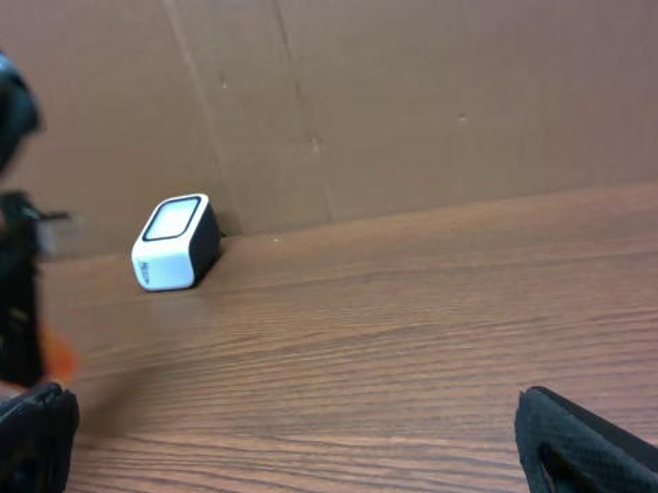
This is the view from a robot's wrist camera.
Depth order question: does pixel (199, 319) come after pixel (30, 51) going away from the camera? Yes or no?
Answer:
No
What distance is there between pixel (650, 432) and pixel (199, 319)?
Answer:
408 mm
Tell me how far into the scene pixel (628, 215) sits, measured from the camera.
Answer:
493 mm
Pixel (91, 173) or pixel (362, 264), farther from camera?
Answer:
Pixel (91, 173)
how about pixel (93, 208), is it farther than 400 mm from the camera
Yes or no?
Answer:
Yes
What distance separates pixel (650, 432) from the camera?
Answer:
271 mm
